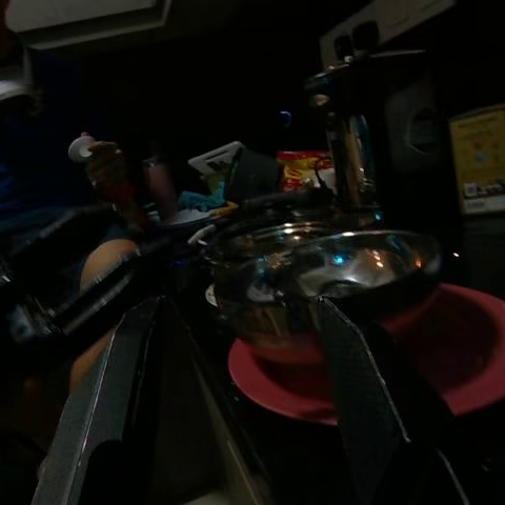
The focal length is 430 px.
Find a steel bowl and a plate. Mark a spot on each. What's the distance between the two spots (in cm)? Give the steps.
Steel bowl: at (386, 270), depth ≈ 31.8 cm
Plate: at (475, 346), depth ≈ 27.0 cm
Offset in the image plane ≈ 5.8 cm
Depth offset = 31.8 - 27.0 = 4.8 cm
Straight-line distance = √(offset in the image plane² + depth offset²) = √(5.8² + 4.8²) = 7.5 cm
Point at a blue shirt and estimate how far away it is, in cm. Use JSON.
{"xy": [12, 155], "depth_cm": 102.4}
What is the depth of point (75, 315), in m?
0.198
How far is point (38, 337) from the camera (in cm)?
19.0
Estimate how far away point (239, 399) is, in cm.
29.8
